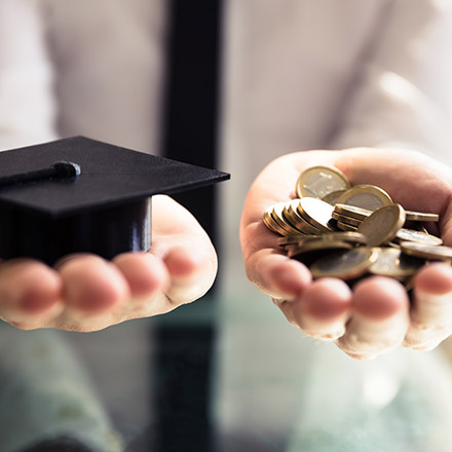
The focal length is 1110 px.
distance from the black mortarboard @ 59,198 to the gold coin @ 344,263 is roughly 10.3 centimeters
Judging from the image, the gold coin @ 344,263 is about 2.4 centimeters long.
